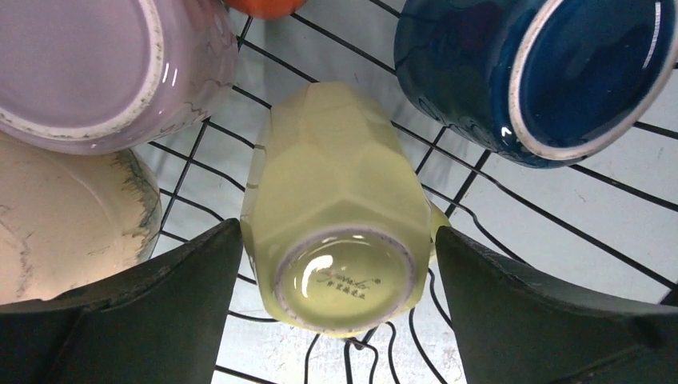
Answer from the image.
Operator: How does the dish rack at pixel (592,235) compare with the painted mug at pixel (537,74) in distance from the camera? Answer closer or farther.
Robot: farther
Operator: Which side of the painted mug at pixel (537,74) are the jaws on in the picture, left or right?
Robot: left
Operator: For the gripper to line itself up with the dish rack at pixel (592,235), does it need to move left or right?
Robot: right
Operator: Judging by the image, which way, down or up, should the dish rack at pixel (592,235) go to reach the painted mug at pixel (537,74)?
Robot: up
